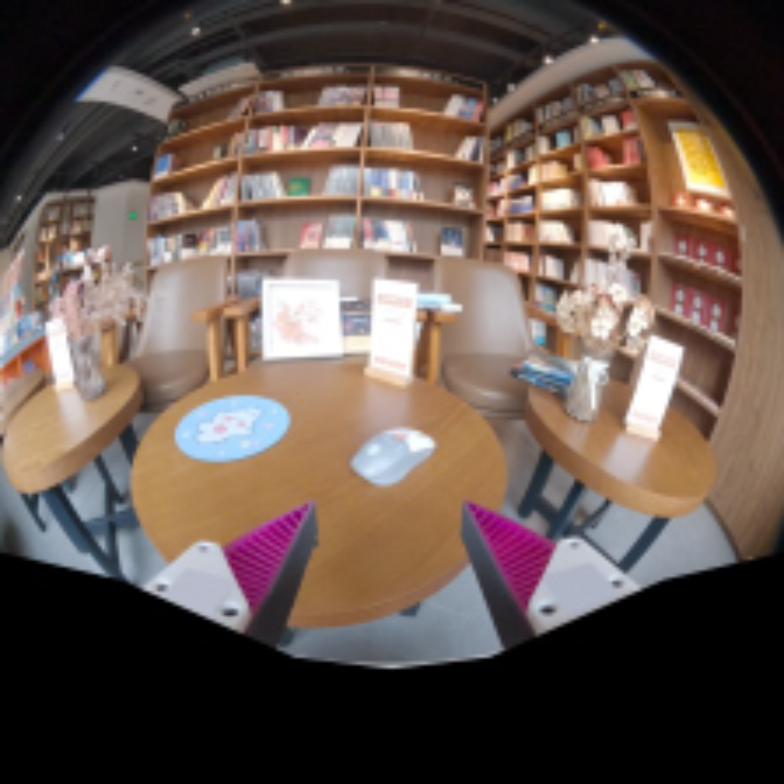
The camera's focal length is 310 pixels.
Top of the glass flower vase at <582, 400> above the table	5.8 inches
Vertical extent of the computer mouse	1.5 inches
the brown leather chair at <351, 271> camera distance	47.0 inches
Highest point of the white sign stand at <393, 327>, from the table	7.7 inches
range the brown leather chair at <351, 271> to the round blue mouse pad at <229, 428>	37.0 inches
